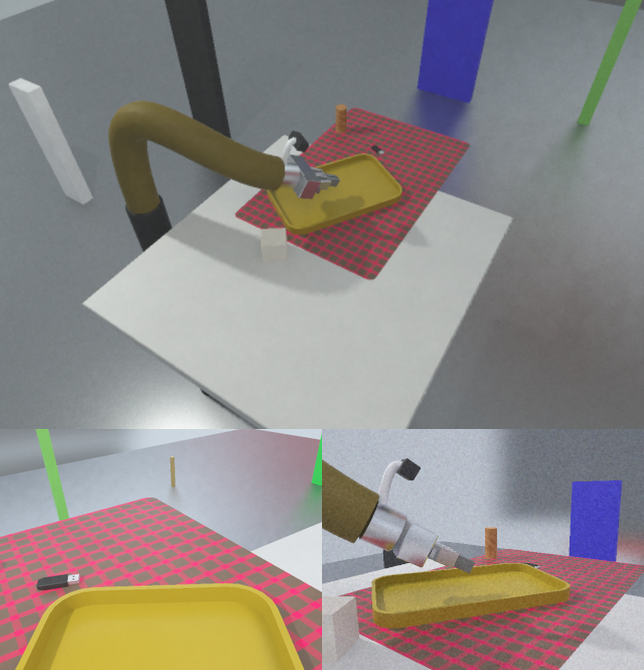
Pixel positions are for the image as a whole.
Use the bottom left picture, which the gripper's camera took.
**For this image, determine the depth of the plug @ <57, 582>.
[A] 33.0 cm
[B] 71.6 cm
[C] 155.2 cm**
A

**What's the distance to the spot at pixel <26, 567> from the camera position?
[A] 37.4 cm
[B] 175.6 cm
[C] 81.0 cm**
A

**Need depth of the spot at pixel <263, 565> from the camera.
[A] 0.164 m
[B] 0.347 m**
B

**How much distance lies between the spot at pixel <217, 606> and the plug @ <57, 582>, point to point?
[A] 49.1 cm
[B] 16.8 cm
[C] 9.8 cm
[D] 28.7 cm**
B

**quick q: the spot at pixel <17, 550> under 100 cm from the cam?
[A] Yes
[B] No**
A

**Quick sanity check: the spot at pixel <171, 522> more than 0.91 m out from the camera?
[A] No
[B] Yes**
A

